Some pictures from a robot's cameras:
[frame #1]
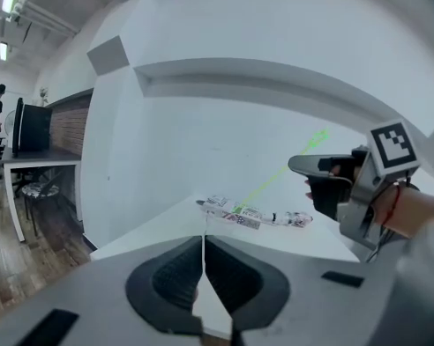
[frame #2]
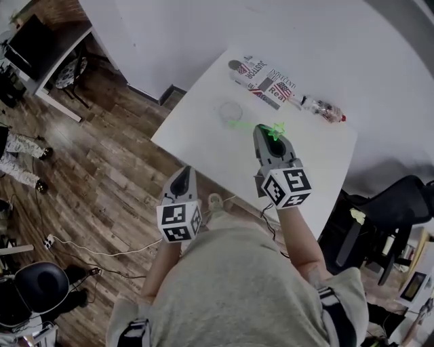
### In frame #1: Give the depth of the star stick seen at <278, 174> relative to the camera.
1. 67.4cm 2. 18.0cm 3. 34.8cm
1.

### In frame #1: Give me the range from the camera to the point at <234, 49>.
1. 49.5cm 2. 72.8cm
1.

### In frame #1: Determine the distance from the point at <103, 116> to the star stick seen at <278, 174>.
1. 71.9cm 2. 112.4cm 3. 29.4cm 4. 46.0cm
2.

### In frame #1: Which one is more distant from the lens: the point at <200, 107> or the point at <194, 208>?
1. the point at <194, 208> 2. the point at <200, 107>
2.

